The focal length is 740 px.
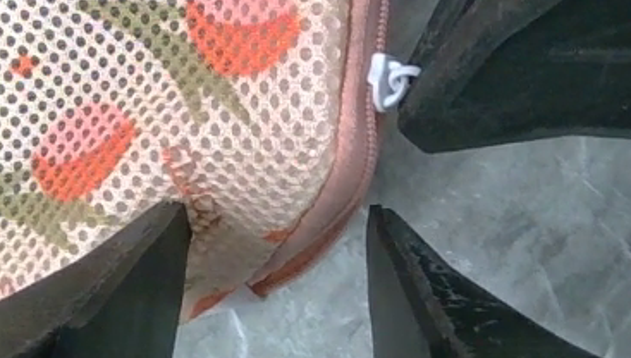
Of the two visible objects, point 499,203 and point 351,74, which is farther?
point 499,203

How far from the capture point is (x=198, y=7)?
0.463 feet

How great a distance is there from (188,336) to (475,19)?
0.14 metres

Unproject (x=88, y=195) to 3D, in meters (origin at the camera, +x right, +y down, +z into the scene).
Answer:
(-0.047, 0.003, 0.152)

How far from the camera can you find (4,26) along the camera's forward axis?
0.484ft

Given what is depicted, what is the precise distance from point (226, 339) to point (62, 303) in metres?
0.13

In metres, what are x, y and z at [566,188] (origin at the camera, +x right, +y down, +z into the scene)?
(0.069, 0.002, 0.204)

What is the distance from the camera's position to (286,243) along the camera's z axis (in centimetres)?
14.8

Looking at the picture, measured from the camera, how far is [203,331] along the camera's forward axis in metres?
0.21

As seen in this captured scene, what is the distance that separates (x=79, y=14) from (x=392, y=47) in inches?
3.38

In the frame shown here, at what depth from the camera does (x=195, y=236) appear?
0.493 feet

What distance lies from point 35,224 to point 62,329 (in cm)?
7.9

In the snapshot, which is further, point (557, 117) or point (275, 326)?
point (275, 326)

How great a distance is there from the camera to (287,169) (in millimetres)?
138

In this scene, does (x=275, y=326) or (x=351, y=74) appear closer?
(x=351, y=74)

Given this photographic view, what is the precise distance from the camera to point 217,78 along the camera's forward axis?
0.461ft

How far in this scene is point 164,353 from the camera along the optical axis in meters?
0.13

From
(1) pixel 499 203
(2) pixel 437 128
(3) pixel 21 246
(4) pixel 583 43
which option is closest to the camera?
(4) pixel 583 43

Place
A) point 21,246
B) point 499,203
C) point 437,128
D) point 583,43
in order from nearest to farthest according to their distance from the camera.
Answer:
1. point 583,43
2. point 437,128
3. point 21,246
4. point 499,203

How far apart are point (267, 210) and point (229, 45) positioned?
3.2 centimetres

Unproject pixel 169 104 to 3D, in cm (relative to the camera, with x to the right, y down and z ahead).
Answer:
(-2.9, -1.5, 14.5)

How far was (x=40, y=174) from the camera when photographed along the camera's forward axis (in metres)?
0.15

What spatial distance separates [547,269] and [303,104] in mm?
107
